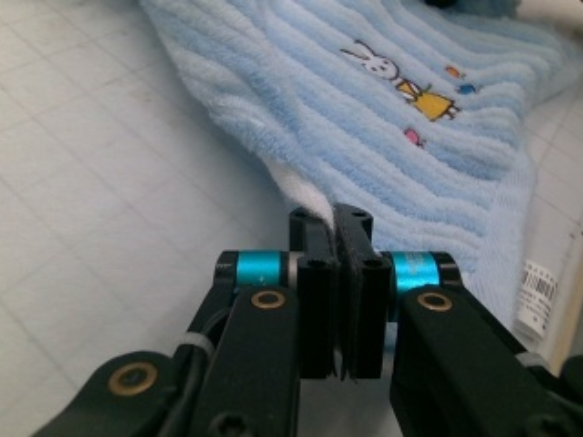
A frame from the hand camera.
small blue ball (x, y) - not in the image
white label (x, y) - column 536, row 294
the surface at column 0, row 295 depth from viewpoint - 9.6 centimetres
